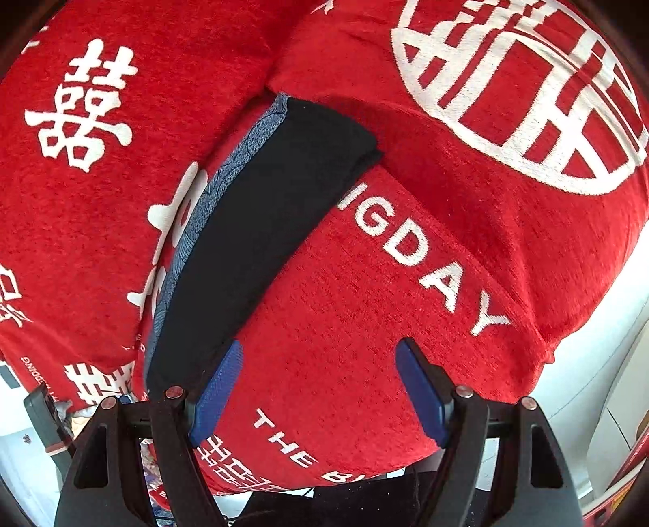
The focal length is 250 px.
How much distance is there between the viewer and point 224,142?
0.966 feet

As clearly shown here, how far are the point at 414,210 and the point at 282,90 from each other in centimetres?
23.1

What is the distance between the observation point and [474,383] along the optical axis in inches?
6.67

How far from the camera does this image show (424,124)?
0.164 m

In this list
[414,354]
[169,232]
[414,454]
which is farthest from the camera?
[169,232]

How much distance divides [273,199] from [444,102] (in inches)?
7.22

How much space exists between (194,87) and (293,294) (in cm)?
29.3

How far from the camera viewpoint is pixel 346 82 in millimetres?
199

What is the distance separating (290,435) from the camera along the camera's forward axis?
0.259 m

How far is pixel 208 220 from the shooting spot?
0.910ft

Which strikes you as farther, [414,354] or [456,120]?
[456,120]

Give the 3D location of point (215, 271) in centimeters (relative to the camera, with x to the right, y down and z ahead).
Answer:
(-11.9, -0.5, 26.9)

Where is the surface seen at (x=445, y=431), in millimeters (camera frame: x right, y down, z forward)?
(41, 50, 61)

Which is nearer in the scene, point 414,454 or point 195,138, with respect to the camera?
point 414,454

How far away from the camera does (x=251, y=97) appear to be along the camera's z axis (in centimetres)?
25.8

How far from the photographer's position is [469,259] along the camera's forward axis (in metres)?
0.164

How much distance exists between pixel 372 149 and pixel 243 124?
0.655ft
